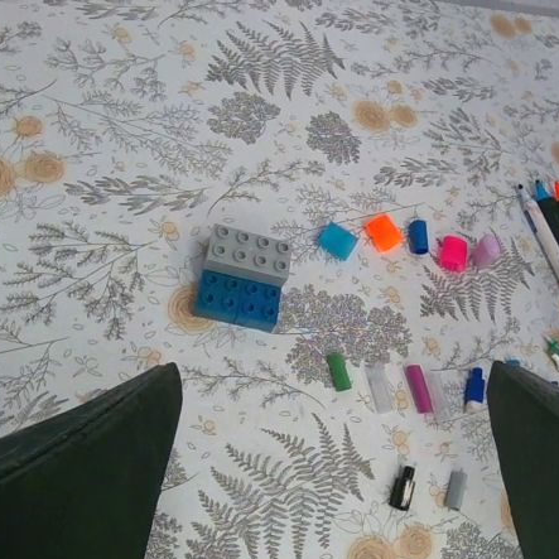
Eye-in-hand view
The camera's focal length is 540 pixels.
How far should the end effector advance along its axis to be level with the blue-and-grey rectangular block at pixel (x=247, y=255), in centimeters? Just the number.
21.7
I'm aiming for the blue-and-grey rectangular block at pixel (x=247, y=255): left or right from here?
left
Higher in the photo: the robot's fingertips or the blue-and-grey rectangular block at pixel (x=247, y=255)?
the blue-and-grey rectangular block at pixel (x=247, y=255)
